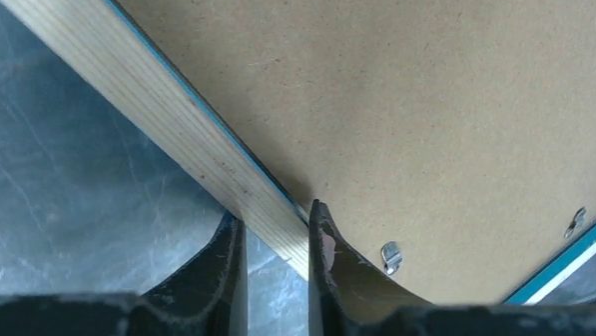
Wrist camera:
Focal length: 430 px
1. How far from the tips of my gripper is the small metal clip at 391,255?
2.8 inches
